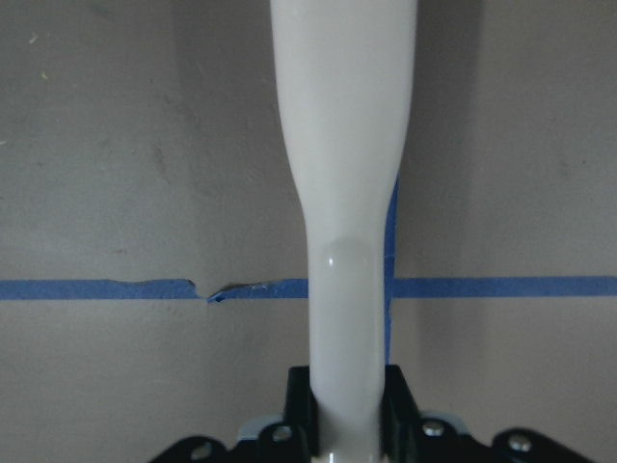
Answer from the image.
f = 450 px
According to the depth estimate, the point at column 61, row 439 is 23.3 centimetres from the camera.
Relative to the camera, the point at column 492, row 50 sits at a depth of 16.5 centimetres.
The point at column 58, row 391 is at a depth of 22.2 centimetres.
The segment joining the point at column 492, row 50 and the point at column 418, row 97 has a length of 3.1 centimetres.
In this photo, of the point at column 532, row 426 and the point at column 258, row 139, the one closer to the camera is the point at column 258, row 139.
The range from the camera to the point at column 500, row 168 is 18.0 centimetres.
